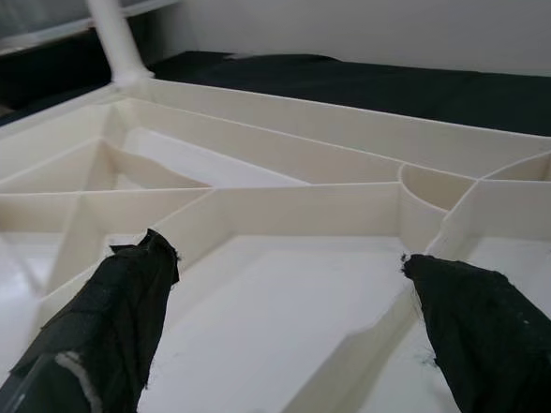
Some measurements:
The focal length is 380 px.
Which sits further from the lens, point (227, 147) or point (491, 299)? Point (227, 147)
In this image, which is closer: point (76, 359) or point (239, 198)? Point (76, 359)
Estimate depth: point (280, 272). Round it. 8 inches
